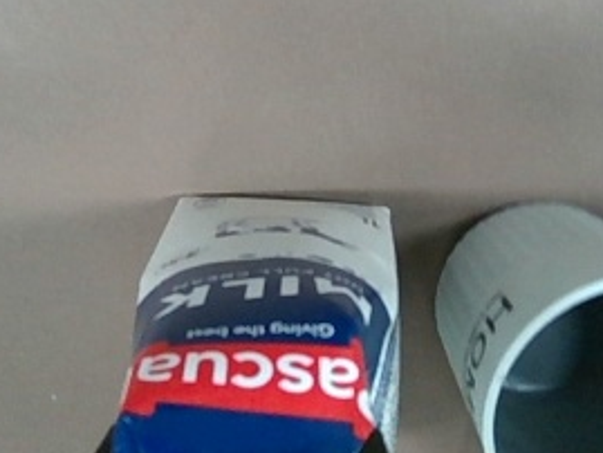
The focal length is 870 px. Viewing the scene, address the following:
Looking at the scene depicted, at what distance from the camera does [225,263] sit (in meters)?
0.201

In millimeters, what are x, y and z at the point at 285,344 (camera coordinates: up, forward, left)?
(-21, 156, 3)

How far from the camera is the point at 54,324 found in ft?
1.072

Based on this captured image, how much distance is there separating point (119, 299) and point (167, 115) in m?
0.071

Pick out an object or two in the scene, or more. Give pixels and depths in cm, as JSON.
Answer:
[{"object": "milk", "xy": [258, 384], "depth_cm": 14.6}]

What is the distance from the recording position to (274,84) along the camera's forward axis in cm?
30.5

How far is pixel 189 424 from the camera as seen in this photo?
140mm

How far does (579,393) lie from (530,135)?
0.097m

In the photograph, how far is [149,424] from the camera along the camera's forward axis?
140 mm

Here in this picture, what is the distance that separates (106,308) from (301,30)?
4.93 inches

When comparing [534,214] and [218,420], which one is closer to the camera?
[218,420]

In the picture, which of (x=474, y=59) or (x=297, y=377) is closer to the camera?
(x=297, y=377)

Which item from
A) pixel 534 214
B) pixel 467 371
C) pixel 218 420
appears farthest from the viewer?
pixel 534 214

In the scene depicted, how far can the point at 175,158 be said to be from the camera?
1.021ft

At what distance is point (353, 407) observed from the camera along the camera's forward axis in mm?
145

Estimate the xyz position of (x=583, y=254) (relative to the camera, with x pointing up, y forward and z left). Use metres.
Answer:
(-0.008, 0.249, -0.081)

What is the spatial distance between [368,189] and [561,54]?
83mm

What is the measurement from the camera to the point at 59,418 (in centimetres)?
33.6
